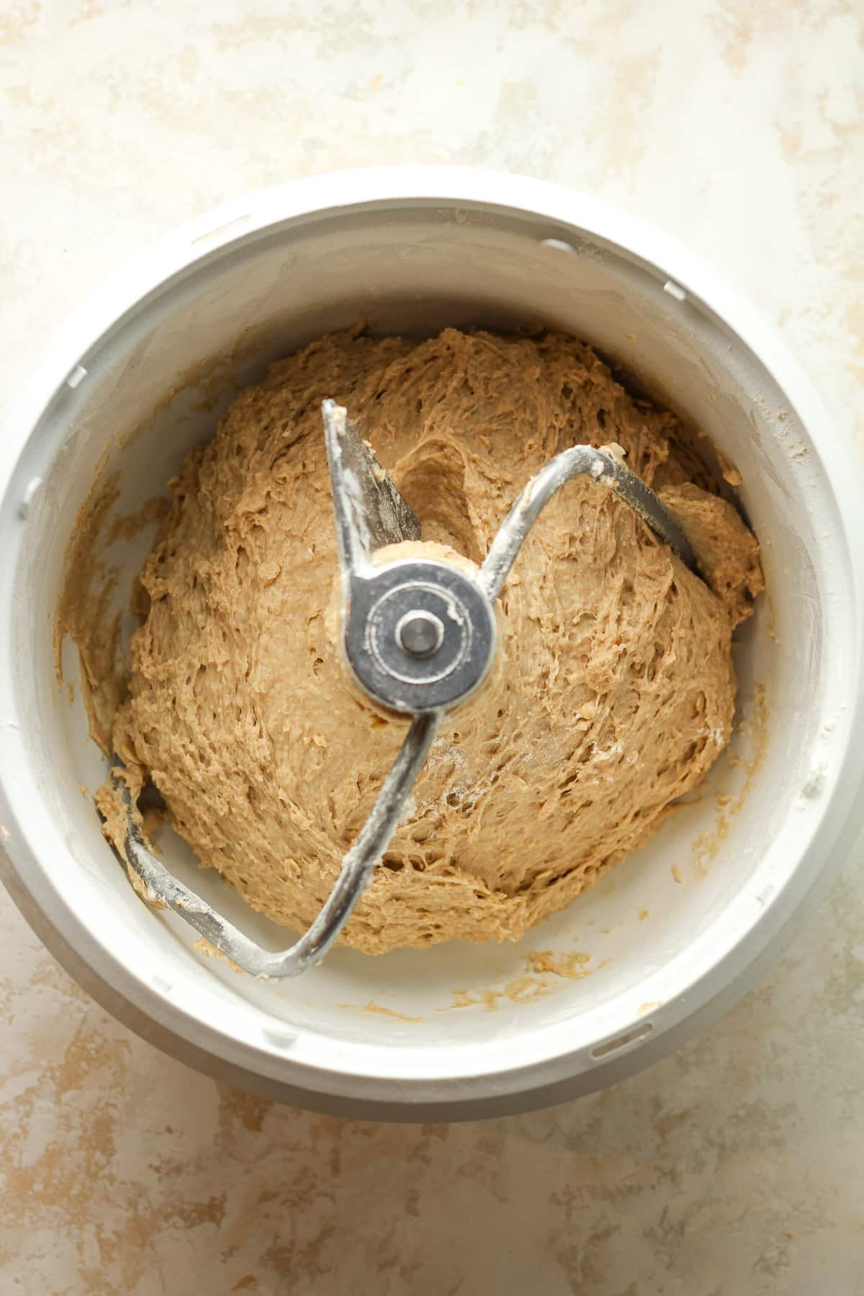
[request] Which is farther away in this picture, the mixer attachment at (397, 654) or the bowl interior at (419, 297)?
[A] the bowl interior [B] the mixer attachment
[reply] A
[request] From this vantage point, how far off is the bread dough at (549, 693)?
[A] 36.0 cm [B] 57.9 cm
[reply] B
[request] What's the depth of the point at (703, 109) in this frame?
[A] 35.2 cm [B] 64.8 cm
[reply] B
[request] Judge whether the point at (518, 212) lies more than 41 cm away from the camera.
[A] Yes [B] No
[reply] A
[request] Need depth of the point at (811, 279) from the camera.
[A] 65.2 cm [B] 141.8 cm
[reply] A
